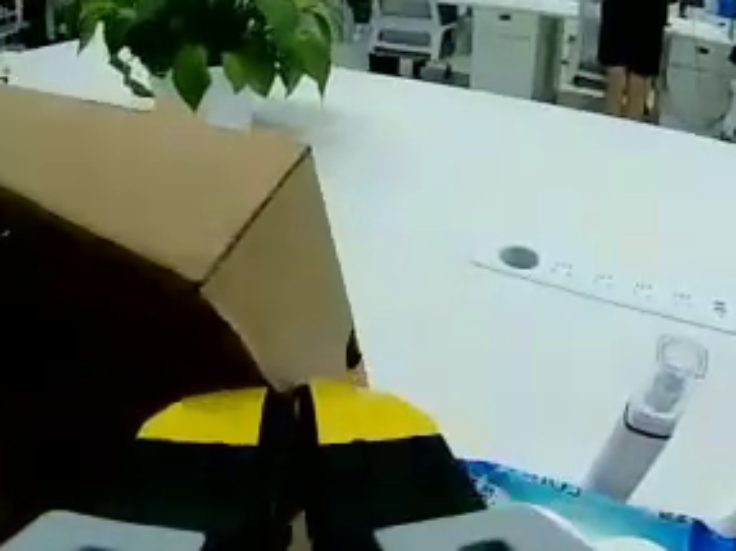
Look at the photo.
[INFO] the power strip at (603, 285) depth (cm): 48.1
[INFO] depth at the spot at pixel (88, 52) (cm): 136.2
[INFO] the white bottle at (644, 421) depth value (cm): 23.3
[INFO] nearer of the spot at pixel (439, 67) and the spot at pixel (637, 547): spot at pixel (637, 547)
